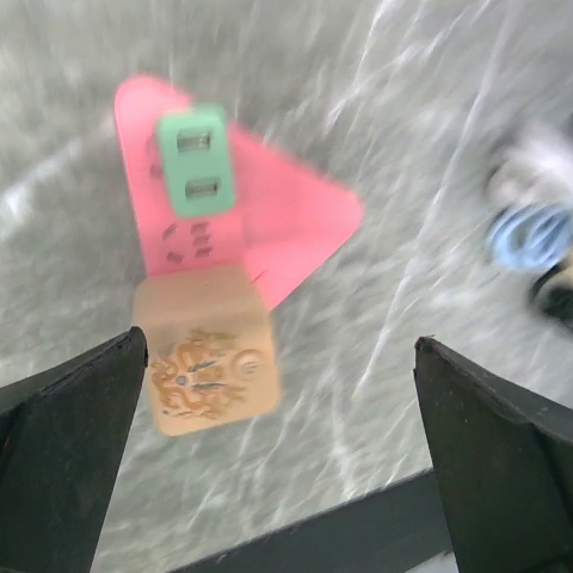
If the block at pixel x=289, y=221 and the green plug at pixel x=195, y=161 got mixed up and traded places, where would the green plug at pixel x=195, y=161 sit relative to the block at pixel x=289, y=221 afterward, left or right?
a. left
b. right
b. right
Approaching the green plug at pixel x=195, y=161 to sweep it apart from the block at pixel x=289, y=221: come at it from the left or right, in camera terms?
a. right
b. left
a. right
